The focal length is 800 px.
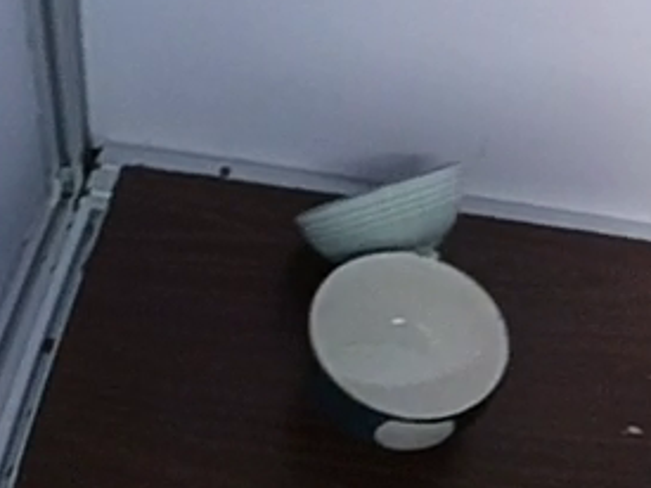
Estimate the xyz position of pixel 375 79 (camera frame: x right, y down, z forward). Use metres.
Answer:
(0.035, -0.114, 0.545)

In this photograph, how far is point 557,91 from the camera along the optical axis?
54.0 cm

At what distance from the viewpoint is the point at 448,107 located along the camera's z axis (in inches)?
21.94

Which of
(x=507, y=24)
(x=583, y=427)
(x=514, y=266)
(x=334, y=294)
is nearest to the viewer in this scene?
(x=334, y=294)

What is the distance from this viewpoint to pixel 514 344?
0.506 meters

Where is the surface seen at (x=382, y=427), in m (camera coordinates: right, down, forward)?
(0.028, 0.092, 0.394)

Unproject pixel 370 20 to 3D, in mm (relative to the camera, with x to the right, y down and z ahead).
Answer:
(30, -148, 513)

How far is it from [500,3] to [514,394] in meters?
0.250

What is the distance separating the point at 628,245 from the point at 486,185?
0.397 feet

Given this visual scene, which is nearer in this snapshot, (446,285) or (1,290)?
(446,285)

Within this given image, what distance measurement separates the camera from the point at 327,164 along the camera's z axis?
0.600 m

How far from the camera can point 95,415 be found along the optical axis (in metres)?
0.432

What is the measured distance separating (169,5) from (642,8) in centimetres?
31.9

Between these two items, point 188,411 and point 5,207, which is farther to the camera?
point 5,207

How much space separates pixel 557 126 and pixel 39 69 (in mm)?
370

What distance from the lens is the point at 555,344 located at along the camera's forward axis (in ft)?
1.675

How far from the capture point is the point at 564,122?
55.9 cm

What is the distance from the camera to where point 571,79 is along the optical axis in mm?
532

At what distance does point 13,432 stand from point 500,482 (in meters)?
0.277

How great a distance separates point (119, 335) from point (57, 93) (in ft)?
0.616

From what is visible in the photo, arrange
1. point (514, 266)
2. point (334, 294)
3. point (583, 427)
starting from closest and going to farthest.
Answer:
1. point (334, 294)
2. point (583, 427)
3. point (514, 266)

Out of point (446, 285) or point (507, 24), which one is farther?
point (507, 24)

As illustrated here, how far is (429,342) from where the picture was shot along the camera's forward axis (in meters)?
0.421
